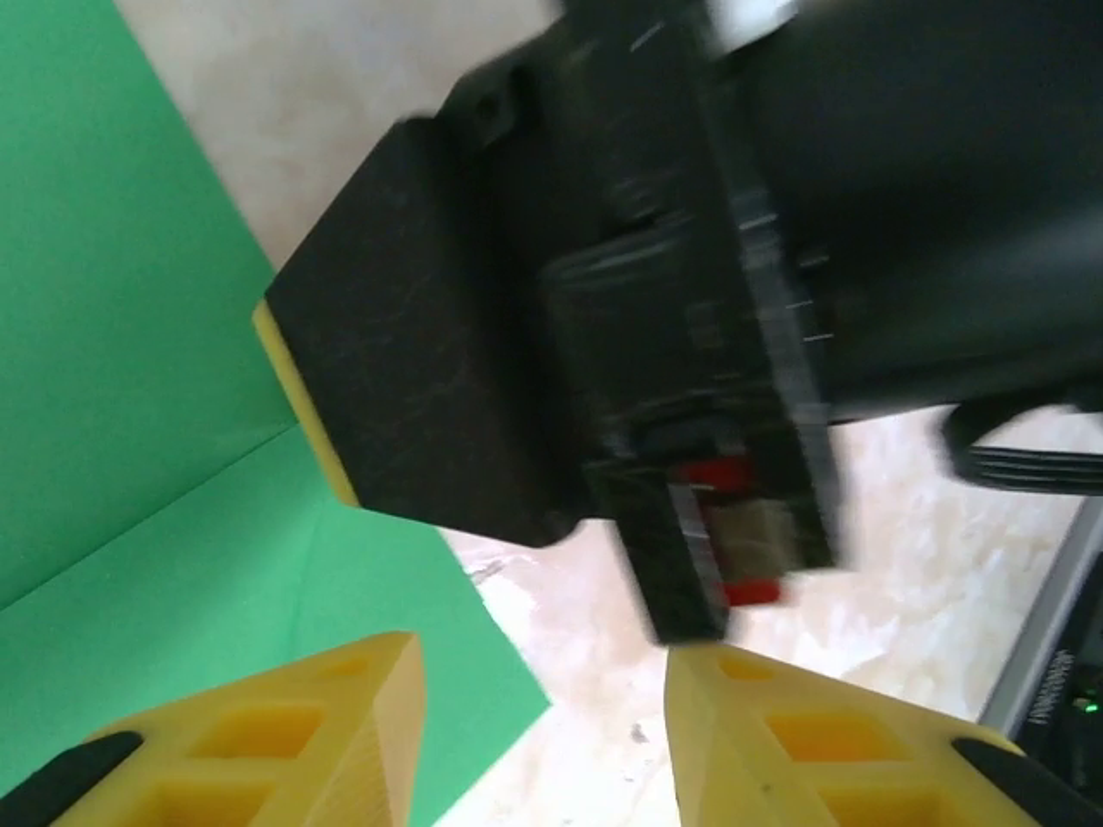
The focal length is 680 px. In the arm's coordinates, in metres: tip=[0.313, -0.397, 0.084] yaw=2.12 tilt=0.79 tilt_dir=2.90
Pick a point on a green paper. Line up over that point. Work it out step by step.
Green paper: at (254, 576)
Spot straight below the gripper: (371, 592)
Error right in the picture ≈ -0.024 m
Error up in the picture ≈ 0.005 m
Picture right, in the arm's axes = (cos(yaw), sin(yaw)) = (cos(2.12), sin(2.12)) = (-0.522, 0.853)
Picture up, in the arm's axes = (-sin(yaw), cos(yaw)) = (-0.853, -0.522)
Move = error right · picture right + error up · picture up = -0.024 · (-0.522, 0.853) + 0.005 · (-0.853, -0.522) = (0.008, -0.023) m
Goal = tip + move = (0.313, -0.397) + (0.008, -0.023) = (0.321, -0.420) m
Length of the move = √(0.008² + (-0.023)²) = 0.024 m
Lined up before moving (within 0.02 m)? 0.024 ≥ 0.02, so no
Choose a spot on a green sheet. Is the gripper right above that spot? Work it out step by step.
Green sheet: at (181, 555)
Spot straight below the gripper: (371, 592)
Error right in the picture ≈ -0.037 m
Error up in the picture ≈ 0.010 m
Picture right, in the arm's axes = (cos(yaw), sin(yaw)) = (cos(2.12), sin(2.12)) = (-0.522, 0.853)
Picture up, in the arm's axes = (-sin(yaw), cos(yaw)) = (-0.853, -0.522)
Move = error right · picture right + error up · picture up = -0.037 · (-0.522, 0.853) + 0.010 · (-0.853, -0.522) = (0.011, -0.037) m
Goal = tip + move = (0.313, -0.397) + (0.011, -0.037) = (0.324, -0.434) m
Length of the move = √(0.011² + (-0.037)²) = 0.039 m
Lined up (within 0.02 m)? 0.039 ≥ 0.02, so no
